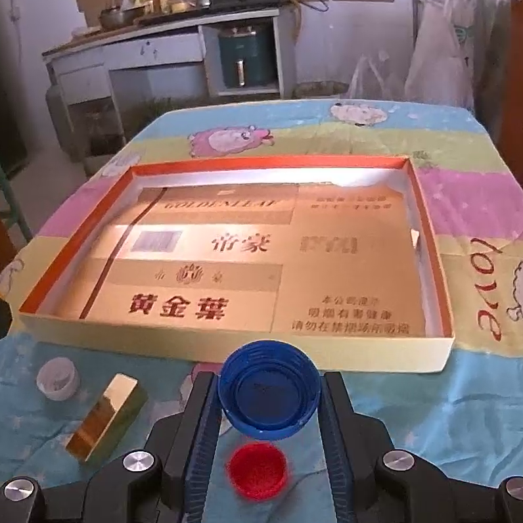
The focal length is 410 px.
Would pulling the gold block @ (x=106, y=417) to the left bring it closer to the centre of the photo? no
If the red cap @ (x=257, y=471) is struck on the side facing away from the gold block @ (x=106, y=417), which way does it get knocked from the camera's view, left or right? left
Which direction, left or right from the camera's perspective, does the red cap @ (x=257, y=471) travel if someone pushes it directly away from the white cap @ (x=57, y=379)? right
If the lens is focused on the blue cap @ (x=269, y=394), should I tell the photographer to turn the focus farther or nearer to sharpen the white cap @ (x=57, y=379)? farther
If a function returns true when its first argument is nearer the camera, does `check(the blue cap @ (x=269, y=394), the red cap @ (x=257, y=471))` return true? yes
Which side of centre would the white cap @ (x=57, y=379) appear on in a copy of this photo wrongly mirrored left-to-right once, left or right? right
